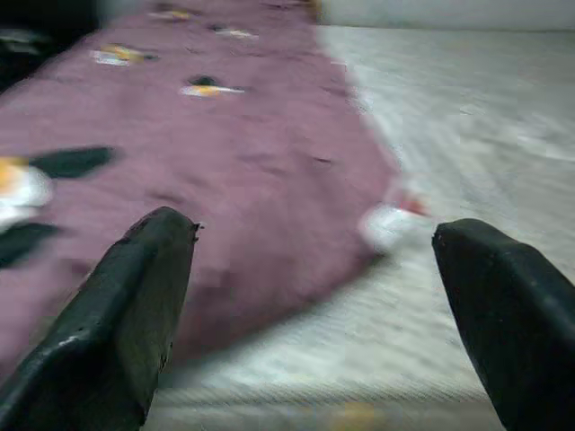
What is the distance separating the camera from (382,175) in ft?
1.420

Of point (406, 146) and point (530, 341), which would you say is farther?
point (406, 146)

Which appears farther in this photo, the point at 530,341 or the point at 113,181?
the point at 113,181

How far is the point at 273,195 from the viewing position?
31.7 cm

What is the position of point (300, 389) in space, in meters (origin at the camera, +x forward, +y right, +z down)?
(0.255, 0.008, 0.124)

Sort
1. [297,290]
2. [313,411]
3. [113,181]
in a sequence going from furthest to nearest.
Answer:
[113,181] > [297,290] > [313,411]

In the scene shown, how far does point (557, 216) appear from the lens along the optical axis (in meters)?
0.437

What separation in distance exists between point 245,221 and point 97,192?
0.203m

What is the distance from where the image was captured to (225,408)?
0.244 meters

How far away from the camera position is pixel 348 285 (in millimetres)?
326

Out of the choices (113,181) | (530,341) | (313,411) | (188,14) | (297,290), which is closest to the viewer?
(530,341)

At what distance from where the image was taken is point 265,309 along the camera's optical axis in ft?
0.878

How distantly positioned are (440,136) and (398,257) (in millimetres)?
332

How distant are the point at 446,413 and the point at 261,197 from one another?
207 mm

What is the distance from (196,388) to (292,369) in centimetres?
6.8

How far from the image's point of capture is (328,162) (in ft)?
1.498

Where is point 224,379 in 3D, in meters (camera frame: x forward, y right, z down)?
(0.255, -0.045, 0.118)

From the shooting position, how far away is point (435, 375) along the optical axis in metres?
0.267

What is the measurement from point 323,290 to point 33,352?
0.259 meters

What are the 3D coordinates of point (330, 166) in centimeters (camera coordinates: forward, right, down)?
(44.9, 5.1, -5.4)

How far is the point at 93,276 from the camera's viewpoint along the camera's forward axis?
6.5 centimetres

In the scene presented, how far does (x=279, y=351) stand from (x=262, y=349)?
0.013m

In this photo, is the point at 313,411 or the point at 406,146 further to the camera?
the point at 406,146
